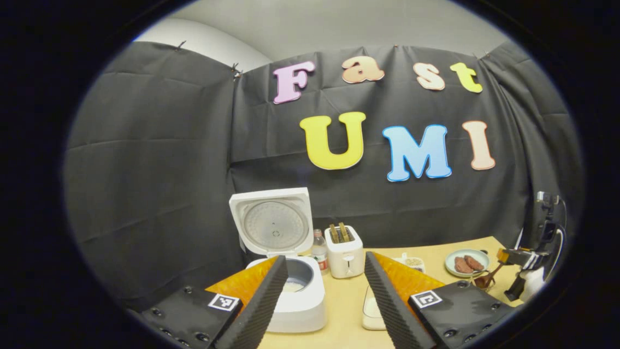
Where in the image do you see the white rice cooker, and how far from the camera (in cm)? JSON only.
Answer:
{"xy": [301, 304], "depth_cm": 29.2}

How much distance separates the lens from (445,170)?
2.383ft

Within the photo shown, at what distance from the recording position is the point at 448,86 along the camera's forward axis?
0.67m

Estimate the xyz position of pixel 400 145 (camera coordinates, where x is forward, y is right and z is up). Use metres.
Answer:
(0.812, 0.467, 0.180)

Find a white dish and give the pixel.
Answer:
[372, 313]

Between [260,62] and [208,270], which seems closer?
[208,270]

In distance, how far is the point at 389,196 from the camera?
0.85 meters

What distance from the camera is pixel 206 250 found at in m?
0.81

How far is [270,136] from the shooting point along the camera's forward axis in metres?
1.05

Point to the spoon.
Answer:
[489, 277]

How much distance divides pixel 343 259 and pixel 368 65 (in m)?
1.19

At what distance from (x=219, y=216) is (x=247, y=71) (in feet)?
4.15

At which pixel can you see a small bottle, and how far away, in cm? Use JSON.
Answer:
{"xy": [319, 250], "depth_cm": 66.1}

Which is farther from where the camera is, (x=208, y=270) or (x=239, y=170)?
(x=239, y=170)

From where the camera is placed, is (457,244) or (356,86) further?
(356,86)

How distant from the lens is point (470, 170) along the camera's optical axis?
2.176 ft

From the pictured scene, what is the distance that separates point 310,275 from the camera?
516mm

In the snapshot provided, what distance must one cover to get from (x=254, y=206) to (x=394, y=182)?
69.9cm

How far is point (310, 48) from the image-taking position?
204.0 centimetres

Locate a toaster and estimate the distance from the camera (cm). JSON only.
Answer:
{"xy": [346, 250], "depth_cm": 57.6}

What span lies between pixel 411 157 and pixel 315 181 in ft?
1.80

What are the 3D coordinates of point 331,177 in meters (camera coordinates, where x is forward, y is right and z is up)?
(0.947, 0.116, -0.020)
